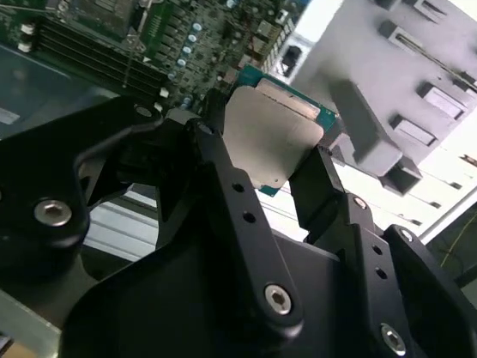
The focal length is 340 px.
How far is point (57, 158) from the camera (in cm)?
7.5
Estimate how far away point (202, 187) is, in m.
0.091
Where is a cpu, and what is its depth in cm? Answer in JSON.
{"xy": [269, 136], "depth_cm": 14.7}
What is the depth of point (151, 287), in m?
0.064
